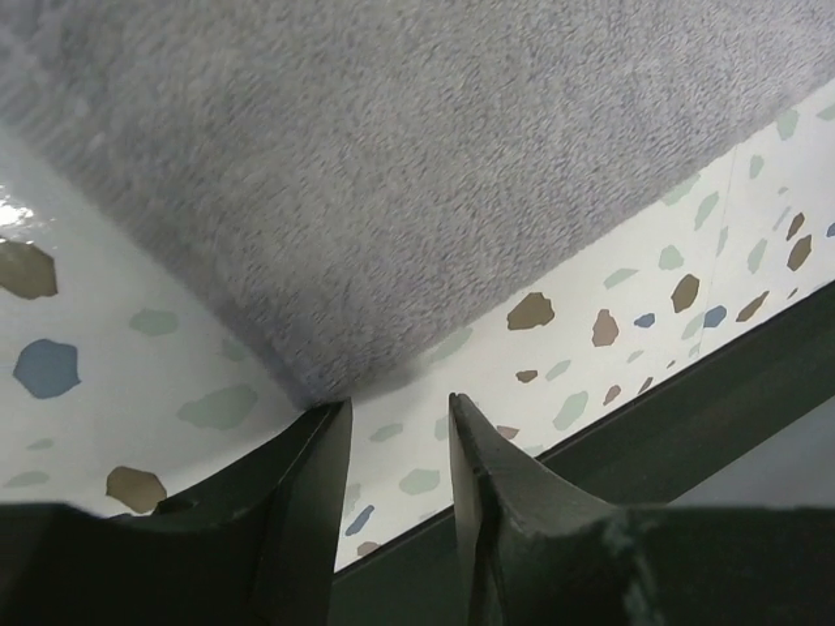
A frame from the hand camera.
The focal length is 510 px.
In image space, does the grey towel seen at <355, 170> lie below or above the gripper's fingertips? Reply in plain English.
The grey towel seen at <355, 170> appears above the gripper's fingertips in the 2D image.

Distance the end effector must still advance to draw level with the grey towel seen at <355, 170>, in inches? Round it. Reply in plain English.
Measured along the approach axis, the fingertips are short of the grey towel seen at <355, 170> by 1 in.

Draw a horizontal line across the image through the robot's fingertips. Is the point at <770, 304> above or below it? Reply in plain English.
In the image, the point at <770, 304> is above the robot's fingertips.

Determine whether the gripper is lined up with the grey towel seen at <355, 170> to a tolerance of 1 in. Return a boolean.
false

